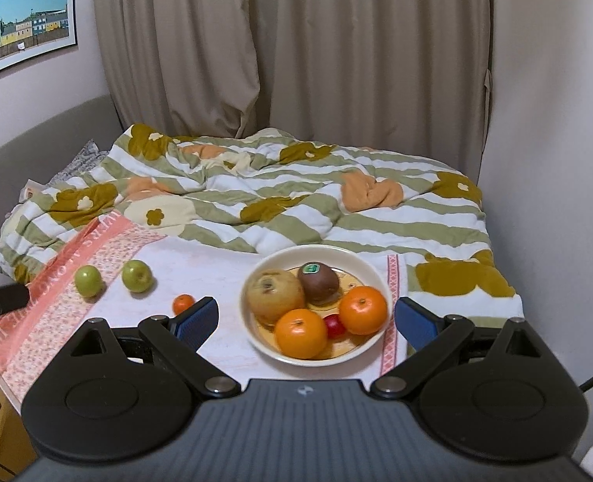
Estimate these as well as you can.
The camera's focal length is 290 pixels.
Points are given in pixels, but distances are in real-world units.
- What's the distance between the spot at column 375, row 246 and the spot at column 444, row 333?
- approximately 706 millimetres
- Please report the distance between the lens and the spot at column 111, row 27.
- approximately 1119 millimetres
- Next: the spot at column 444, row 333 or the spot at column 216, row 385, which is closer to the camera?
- the spot at column 216, row 385
